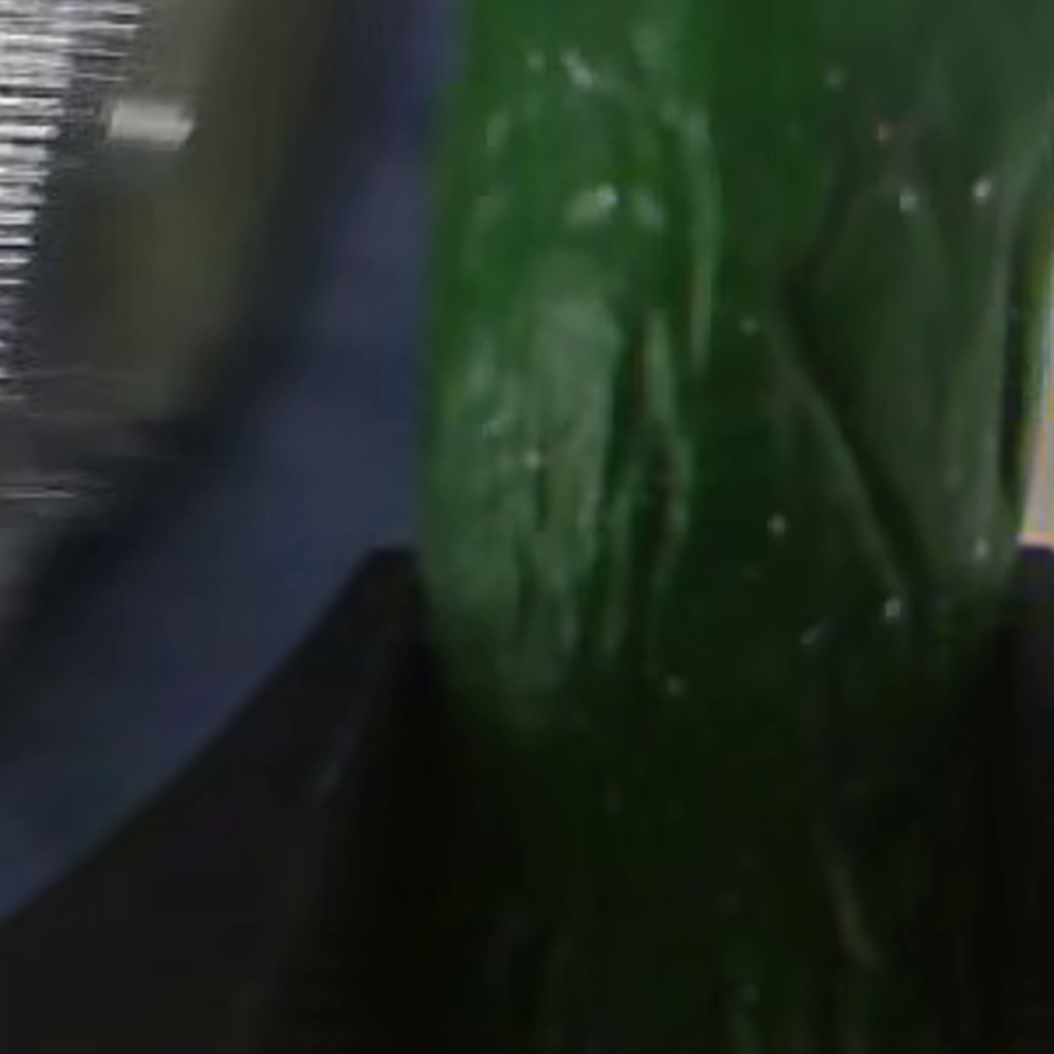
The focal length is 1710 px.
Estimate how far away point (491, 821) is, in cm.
9.4
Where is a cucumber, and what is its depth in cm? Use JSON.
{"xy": [761, 145], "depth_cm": 8.6}
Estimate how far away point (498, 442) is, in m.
0.090
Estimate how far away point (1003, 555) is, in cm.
10.1
